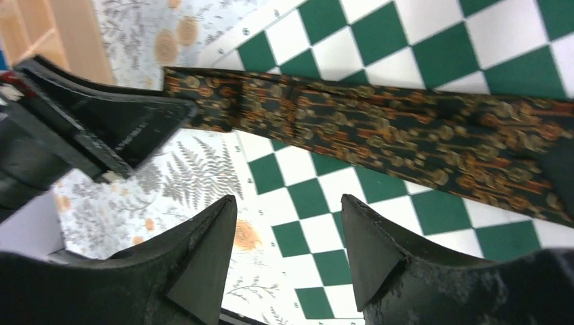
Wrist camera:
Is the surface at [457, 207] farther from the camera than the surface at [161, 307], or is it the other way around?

Farther: the surface at [457, 207]

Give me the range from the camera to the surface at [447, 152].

About 0.211 metres from the camera.

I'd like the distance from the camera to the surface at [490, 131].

Roughly 0.195 metres from the viewpoint.

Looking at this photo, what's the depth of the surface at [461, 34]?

It's 0.203 metres away.

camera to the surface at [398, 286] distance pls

It's roughly 0.072 metres from the lens.

